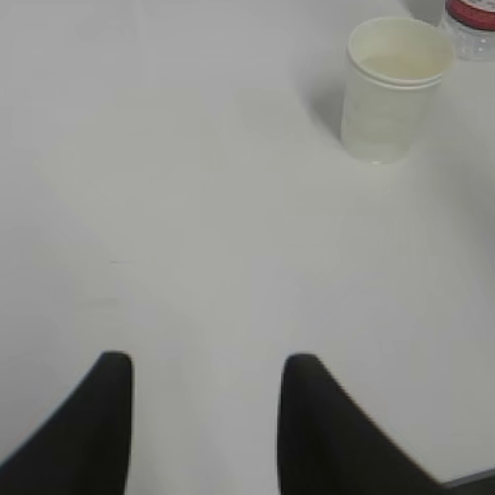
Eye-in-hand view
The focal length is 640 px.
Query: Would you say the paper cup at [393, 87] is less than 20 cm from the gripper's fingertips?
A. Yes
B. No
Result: B
